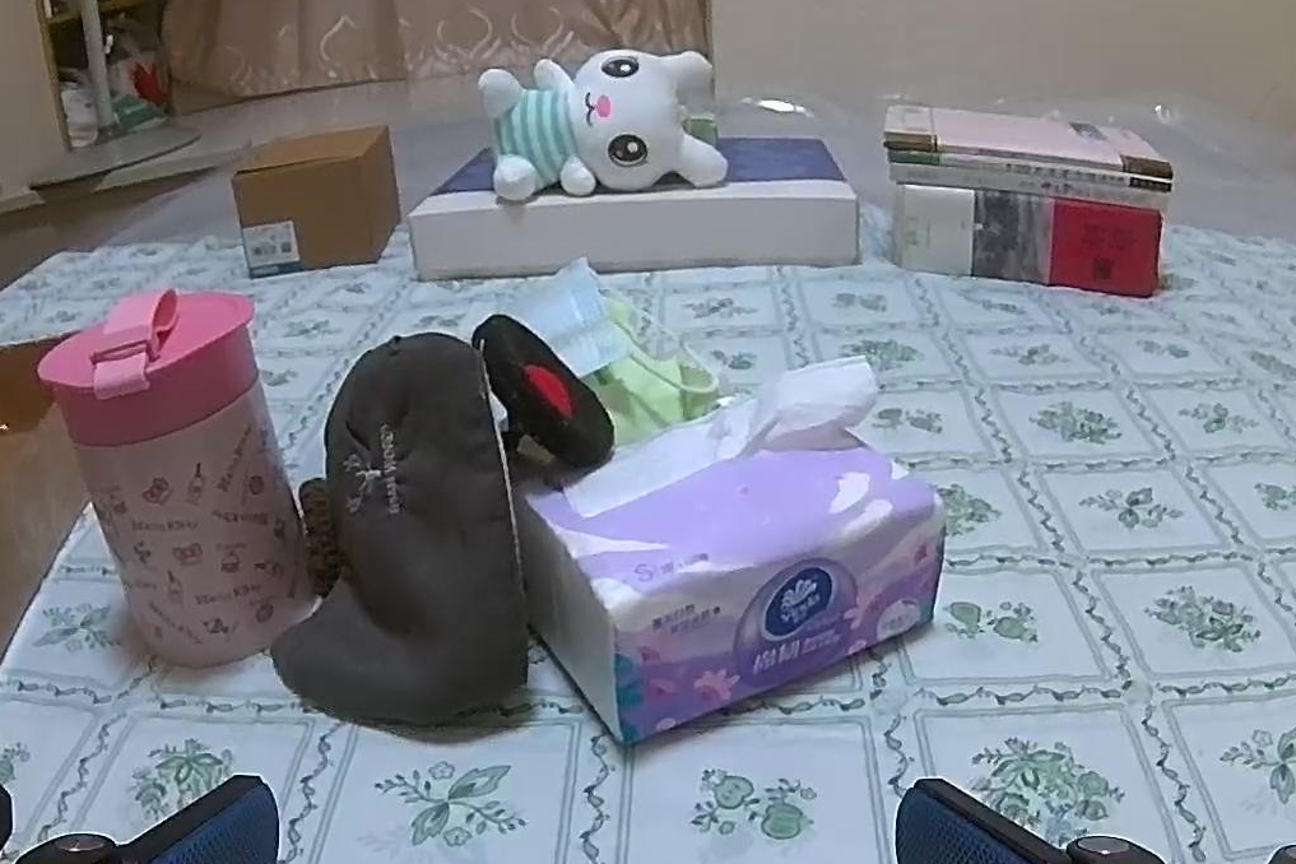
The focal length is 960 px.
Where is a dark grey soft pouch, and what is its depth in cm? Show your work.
Position in the image: (418, 556)
Edges: (382, 725), (476, 349)
Size in the image = √((476 - 382)² + (725 - 349)²) = 388 px
Physical size ≈ 13.8 cm
Distance = focal length × physical size / size in the image = 960 × 13.8 / 388 = 34.1 cm
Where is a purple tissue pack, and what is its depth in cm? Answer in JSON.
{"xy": [756, 568], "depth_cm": 30.4}
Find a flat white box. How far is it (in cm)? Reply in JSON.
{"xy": [641, 218], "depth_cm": 71.3}
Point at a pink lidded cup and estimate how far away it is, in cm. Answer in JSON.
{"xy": [176, 473], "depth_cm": 34.1}
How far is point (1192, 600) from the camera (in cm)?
35.7
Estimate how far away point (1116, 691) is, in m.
0.32
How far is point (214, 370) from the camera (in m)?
0.34
